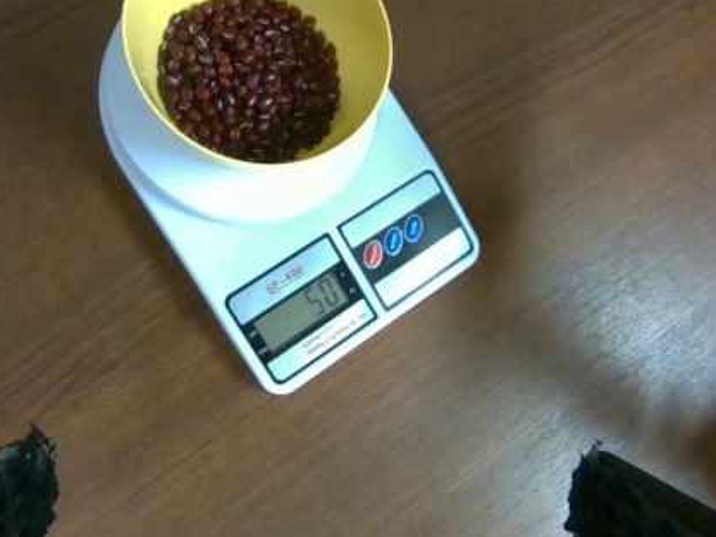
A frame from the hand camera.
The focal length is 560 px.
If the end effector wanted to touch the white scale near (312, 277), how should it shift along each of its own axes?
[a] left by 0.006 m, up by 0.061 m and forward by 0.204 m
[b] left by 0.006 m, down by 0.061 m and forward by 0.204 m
b
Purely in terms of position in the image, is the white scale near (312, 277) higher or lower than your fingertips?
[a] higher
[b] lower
a
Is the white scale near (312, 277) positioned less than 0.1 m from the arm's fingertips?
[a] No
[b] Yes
a
